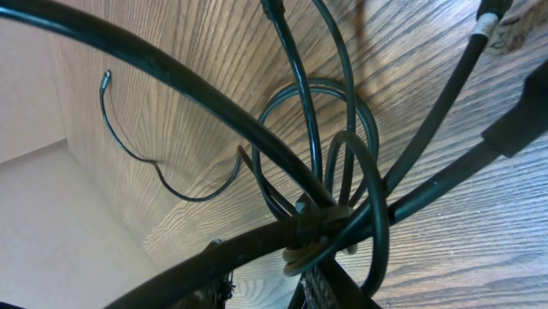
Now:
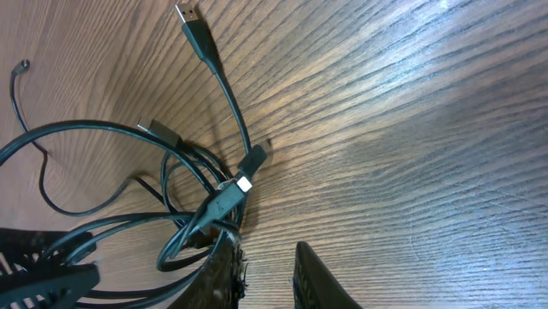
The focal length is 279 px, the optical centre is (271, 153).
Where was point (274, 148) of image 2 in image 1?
[382, 64]
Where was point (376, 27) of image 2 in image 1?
out of view
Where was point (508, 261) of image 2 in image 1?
out of view
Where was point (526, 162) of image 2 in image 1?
out of view
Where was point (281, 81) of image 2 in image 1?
out of view
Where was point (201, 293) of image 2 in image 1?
on the gripper
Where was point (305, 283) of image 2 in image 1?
on the gripper
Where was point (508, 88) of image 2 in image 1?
out of view
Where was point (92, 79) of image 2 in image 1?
hidden
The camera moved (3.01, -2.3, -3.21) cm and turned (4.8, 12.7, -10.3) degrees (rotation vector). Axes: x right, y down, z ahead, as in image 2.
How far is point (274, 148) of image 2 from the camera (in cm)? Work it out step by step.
In image 1: (382, 64)
Lens distortion: small
Without the rotation = (382, 64) rotated by (-4.8, -12.7, 10.3) degrees = (325, 108)
Shift in x = 325 - 274 = 51 px
Pixels from centre = 325 - 271 = 54 px
Depth = (focal length × move right - pixels from centre × move ahead) / shift = (279 × 3.01 - 54 × (-3.21)) / 51 = (839.79 - (-173.34)) / 51 = 1013.13 / 51 = 19.9 cm
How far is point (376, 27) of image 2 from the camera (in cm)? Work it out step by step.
In image 1: out of view, so can't triangulate
Estimated depth ≈ 13.9 cm
